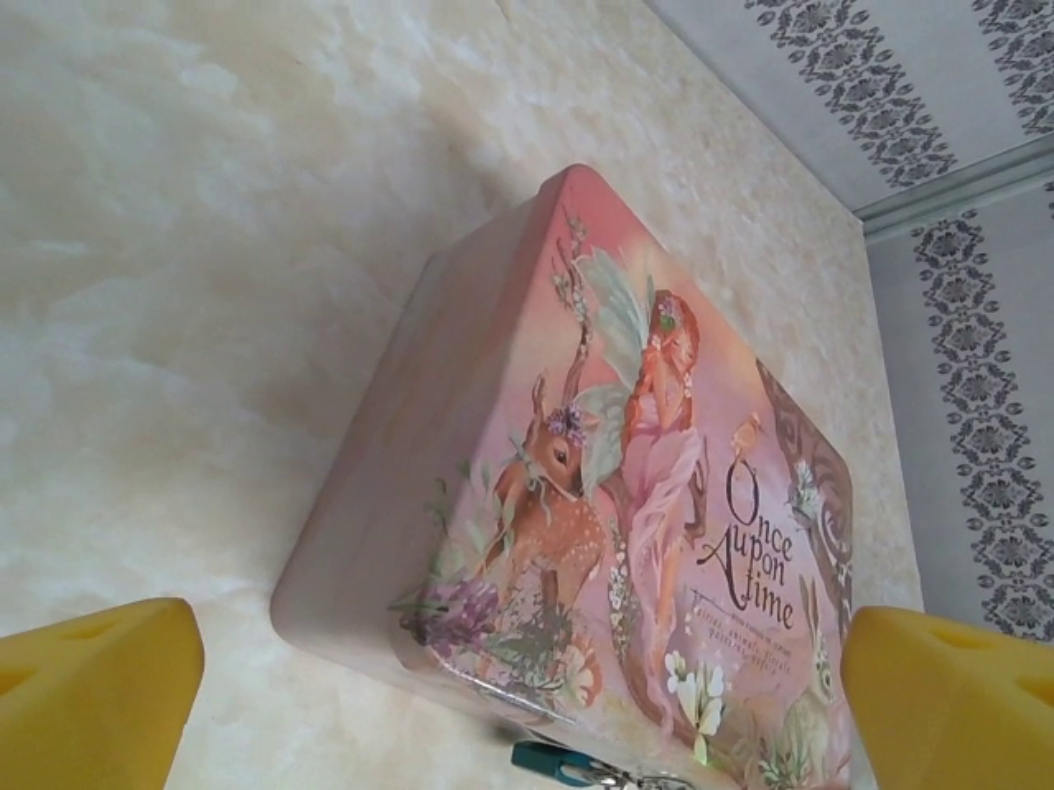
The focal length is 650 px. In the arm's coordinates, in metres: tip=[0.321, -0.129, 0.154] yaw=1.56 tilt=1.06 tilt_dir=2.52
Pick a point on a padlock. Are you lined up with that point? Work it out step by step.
Padlock: at (554, 762)
Spot straight below the gripper: (176, 627)
Gap right in the picture ≈ 0.132 m
Gap up in the picture ≈ -0.048 m
Picture right, in the arm's axes = (cos(yaw), sin(yaw)) = (cos(1.56), sin(1.56)) = (0.011, 1.000)
Picture up, in the arm's axes = (-sin(yaw), cos(yaw)) = (-1.000, 0.011)
Move = gap right * picture right + gap up * picture up = 0.132 * (0.011, 1.000) + (-0.048) * (-1.000, 0.011) = (0.049, 0.131) m
New position = tip + move = (0.321, -0.129) + (0.049, 0.131) = (0.370, 0.002) m
Distance to move = sqrt(0.049^2 + 0.131^2) = 0.140 m
Lined up (within 0.02 m)? 0.140 >= 0.02, so no
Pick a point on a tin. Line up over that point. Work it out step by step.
Tin: at (626, 476)
Spot straight below the gripper: (176, 627)
Gap right in the picture ≈ 0.101 m
Gap up in the picture ≈ 0.048 m
Picture right, in the arm's axes = (cos(yaw), sin(yaw)) = (cos(1.56), sin(1.56)) = (0.011, 1.000)
Picture up, in the arm's axes = (-sin(yaw), cos(yaw)) = (-1.000, 0.011)
Move = gap right * picture right + gap up * picture up = 0.101 * (0.011, 1.000) + 0.048 * (-1.000, 0.011) = (-0.047, 0.102) m
New position = tip + move = (0.321, -0.129) + (-0.047, 0.102) = (0.274, -0.027) m
Distance to move = sqrt((-0.047)^2 + 0.102^2) = 0.112 m
Lined up before moving (within 0.02 m)? 0.112 >= 0.02, so no
